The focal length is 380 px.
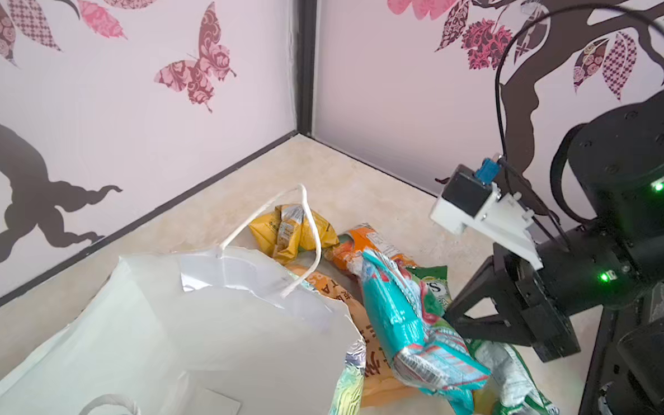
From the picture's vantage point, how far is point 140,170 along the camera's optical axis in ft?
2.256

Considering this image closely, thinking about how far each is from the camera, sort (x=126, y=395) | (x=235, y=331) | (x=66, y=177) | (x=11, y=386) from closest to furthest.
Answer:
(x=11, y=386) → (x=126, y=395) → (x=235, y=331) → (x=66, y=177)

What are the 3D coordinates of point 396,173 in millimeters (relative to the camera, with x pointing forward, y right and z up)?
(915, 155, 77)

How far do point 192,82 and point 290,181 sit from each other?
263mm

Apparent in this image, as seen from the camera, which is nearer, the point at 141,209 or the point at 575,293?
the point at 575,293

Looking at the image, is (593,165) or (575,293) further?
(575,293)

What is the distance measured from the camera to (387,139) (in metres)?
0.889

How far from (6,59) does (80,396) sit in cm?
44.7

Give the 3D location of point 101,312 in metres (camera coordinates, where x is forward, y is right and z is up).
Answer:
(0.264, -0.169, -0.072)

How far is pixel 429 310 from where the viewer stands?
329mm

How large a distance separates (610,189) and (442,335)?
143 mm

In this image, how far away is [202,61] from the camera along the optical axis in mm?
721

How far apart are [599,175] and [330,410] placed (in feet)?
0.683

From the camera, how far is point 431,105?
786 millimetres

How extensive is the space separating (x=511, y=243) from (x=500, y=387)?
0.122 m

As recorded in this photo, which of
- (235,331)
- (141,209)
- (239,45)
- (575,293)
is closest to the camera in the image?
(575,293)

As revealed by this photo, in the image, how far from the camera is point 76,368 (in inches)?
9.91

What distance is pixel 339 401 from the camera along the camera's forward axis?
0.706 feet

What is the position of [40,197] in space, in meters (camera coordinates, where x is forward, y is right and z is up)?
(0.563, -0.453, 0.015)

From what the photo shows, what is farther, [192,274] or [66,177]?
[66,177]

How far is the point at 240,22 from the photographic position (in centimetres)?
75.9

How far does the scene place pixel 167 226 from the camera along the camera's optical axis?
2.197 feet

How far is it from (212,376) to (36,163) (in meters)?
0.403
